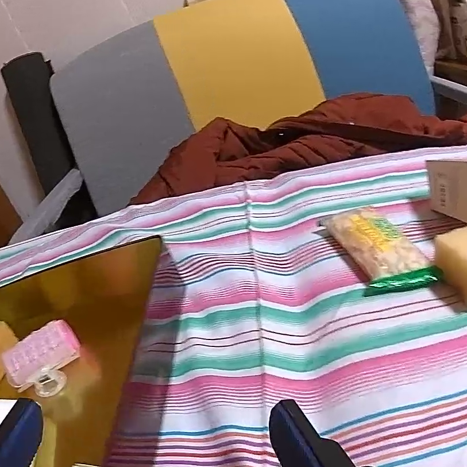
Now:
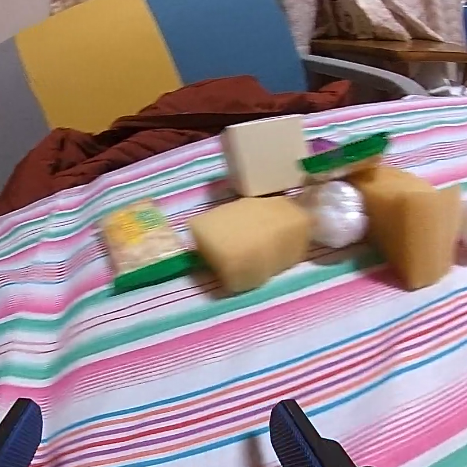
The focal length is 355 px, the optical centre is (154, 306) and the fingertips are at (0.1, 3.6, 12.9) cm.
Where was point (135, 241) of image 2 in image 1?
[385, 248]
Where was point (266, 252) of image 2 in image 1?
out of view
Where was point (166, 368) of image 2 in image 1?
[437, 369]
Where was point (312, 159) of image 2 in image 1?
out of view
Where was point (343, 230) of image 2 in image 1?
out of view
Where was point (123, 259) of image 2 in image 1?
[381, 264]
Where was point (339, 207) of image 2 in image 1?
out of view
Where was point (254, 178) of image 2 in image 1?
out of view
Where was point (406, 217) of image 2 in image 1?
out of view
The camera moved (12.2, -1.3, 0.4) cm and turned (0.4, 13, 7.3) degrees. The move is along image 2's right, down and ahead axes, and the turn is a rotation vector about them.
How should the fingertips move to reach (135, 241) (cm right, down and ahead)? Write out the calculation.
Match in image 1: (385, 248)
Lens distortion: too large to triangulate
Depth ~ 24.4 cm
Right of the camera = (x - centre x) * depth / focal length = (135 - 154) * 24.4 / 355 = -1.3 cm
Down from the camera = (y - centre y) * depth / focal length = (241 - 306) * 24.4 / 355 = -4.5 cm
Offset = (right, down, depth) - fingertips = (-1.3, -4.5, 24.4) - (0.1, 3.6, 12.9) = (-1.4, -8.1, 11.5) cm
Is that point where the fingertips would close? no
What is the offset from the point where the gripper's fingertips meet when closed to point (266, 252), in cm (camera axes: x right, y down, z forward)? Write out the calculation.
Match in image 1: out of view, so can't triangulate
Depth ~ 18.7 cm
Right of the camera ~ 6.2 cm
Down from the camera ~ -3.0 cm
Offset = (right, down, depth) - fingertips = (6.2, -3.0, 18.7) - (0.1, 3.6, 12.9) = (6.1, -6.6, 5.8) cm
Is that point where the fingertips would close? no
